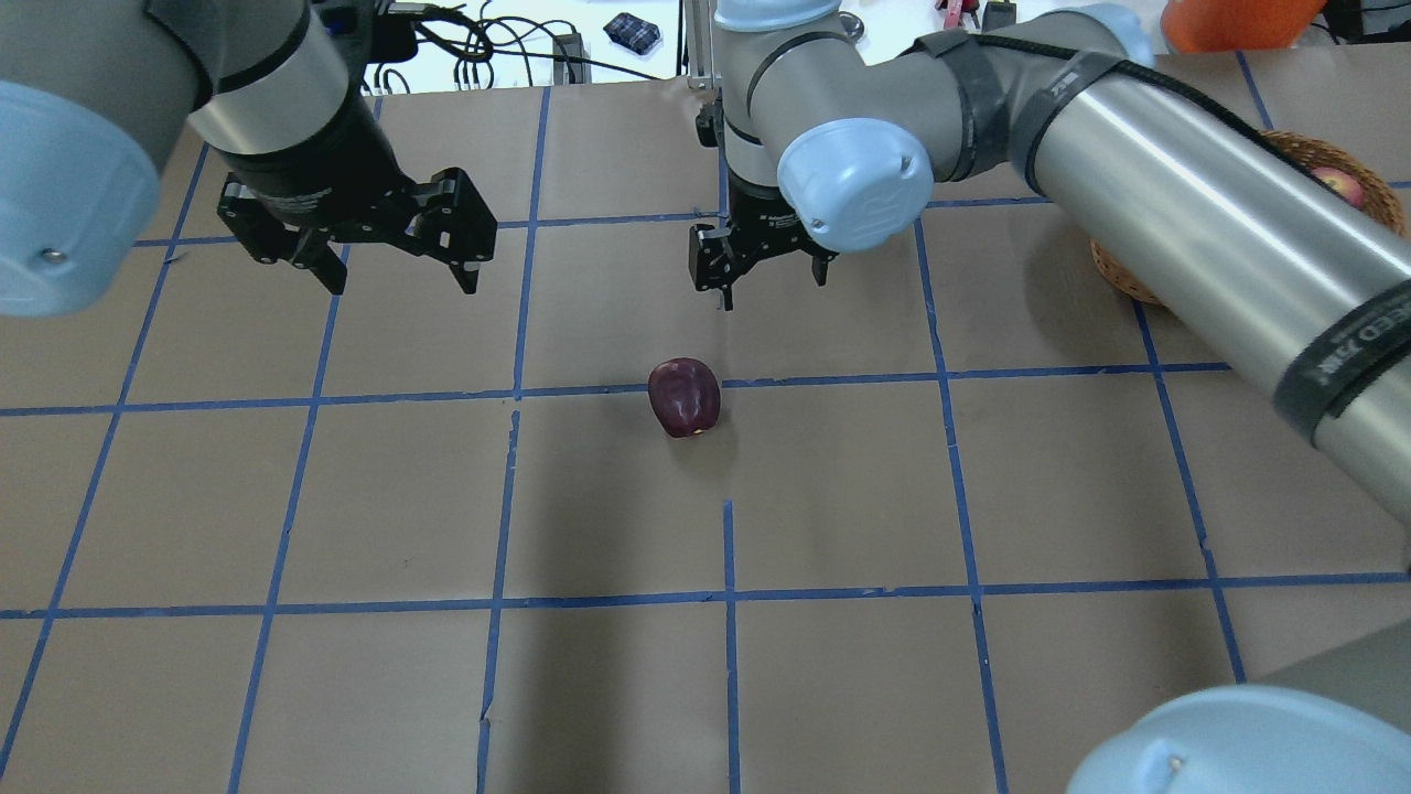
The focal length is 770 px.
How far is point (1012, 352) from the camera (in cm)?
87.6
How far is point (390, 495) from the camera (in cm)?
85.3
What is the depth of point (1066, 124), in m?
0.397
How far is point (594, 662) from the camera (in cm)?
76.7
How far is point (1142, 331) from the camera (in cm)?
88.4
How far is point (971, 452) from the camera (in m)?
0.834
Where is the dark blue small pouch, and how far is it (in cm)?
(633, 33), 120.9 cm
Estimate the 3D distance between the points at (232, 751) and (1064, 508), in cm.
86.6
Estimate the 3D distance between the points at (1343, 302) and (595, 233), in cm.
81.3
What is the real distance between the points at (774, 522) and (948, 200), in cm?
47.5
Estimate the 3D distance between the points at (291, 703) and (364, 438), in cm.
28.2
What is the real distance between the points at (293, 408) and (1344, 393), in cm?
95.1
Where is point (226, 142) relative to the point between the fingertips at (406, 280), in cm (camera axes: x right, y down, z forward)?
-1.1, -3.6, -18.1
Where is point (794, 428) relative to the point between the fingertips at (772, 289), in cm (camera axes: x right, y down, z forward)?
3.5, 13.8, 12.5
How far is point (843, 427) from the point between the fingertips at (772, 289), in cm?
20.4
